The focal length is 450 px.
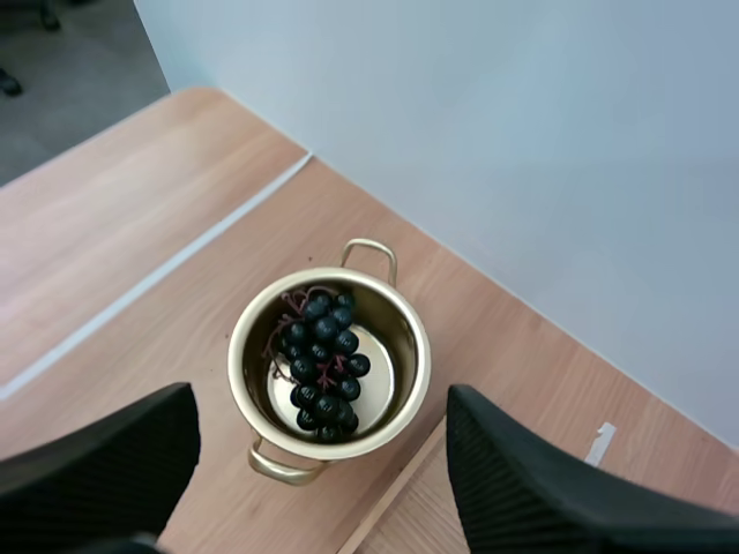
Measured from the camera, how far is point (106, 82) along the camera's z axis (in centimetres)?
166.9

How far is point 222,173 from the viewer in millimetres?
551

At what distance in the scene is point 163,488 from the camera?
9.8cm

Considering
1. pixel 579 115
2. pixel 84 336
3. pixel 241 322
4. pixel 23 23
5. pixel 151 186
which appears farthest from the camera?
pixel 23 23

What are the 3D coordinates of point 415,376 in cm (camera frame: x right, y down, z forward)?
(3.4, 7.9, 36.9)

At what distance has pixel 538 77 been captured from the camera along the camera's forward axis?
1.005 feet

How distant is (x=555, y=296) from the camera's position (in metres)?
0.452

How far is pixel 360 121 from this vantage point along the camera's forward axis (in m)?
0.471

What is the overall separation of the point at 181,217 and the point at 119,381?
19.5 centimetres

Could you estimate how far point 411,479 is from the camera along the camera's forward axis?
1.264 feet

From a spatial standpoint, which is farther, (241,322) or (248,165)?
(248,165)

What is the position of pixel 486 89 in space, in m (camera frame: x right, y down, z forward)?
(0.087, -0.146, 0.341)

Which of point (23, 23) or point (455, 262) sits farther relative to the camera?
point (23, 23)

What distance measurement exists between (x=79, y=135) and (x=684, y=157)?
1.775 meters

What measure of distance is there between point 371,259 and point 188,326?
0.203 meters

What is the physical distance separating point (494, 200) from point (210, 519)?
1.215 ft

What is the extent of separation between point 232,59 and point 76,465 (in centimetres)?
58.4

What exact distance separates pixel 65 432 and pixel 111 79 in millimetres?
1725

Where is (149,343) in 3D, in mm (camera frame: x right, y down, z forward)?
(-218, 61, 436)

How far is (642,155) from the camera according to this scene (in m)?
0.295

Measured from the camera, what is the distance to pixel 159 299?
0.461 metres

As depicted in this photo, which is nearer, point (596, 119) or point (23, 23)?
point (596, 119)

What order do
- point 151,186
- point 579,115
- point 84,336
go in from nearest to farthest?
point 579,115 < point 84,336 < point 151,186
